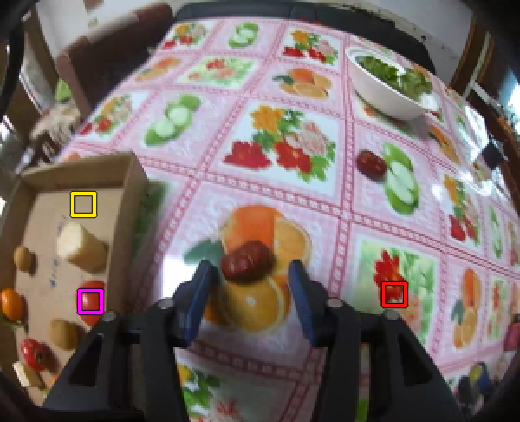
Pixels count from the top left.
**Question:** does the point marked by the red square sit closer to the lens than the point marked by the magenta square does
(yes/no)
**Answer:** No

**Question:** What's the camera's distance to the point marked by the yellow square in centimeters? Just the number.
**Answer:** 14.2

